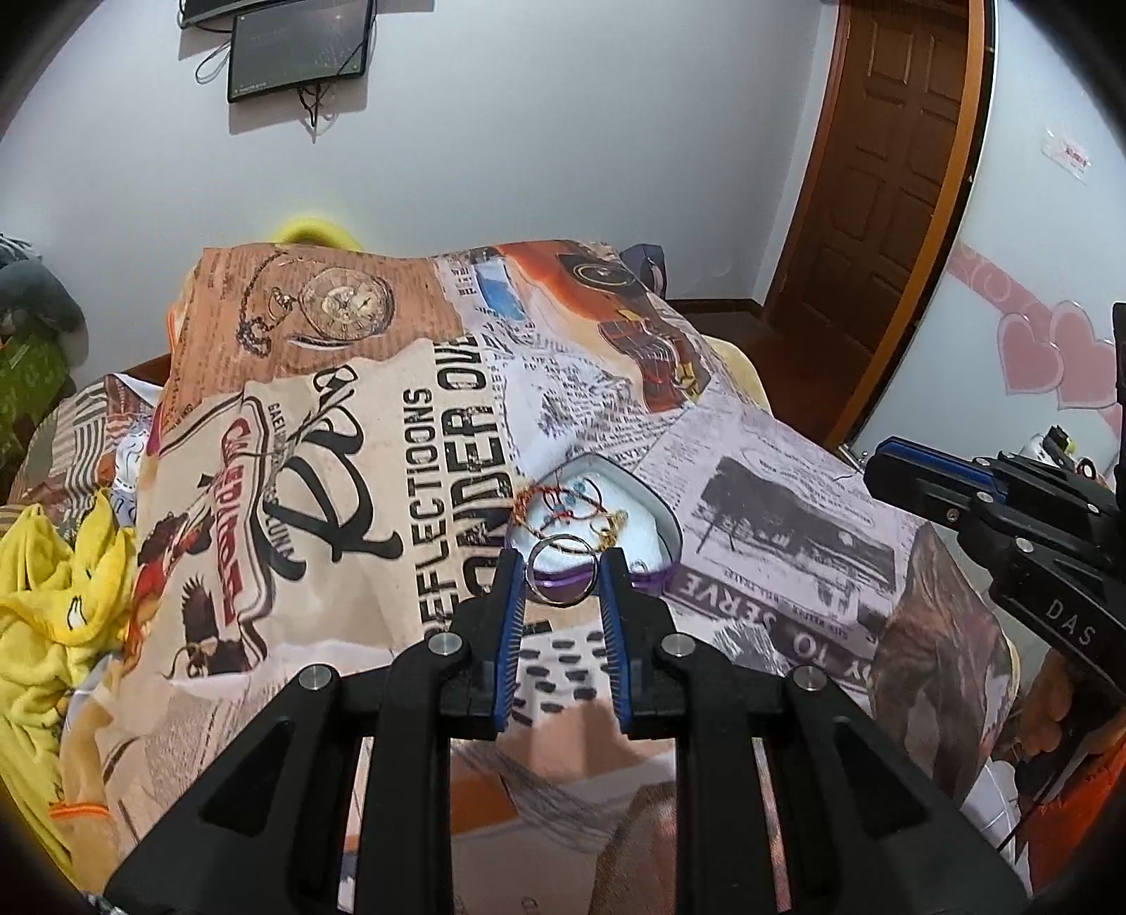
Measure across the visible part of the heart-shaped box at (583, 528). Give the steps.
Real size ≈ 9.9 cm
Endpoints: (509, 538), (675, 517)
Size in the image = √((675 − 509)² + (538 − 517)²) = 167 px
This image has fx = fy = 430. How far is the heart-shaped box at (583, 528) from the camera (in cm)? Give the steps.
Depth = focal length × real size ÷ size in the image = 430 × 9.9 ÷ 167 = 25.5 cm
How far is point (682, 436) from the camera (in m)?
0.362
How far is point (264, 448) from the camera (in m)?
0.321
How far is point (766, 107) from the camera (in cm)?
128.7
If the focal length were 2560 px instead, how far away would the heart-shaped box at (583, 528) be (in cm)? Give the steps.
Depth = focal length × real size ÷ size in the image = 2560 × 9.9 ÷ 167 = 151.8 cm
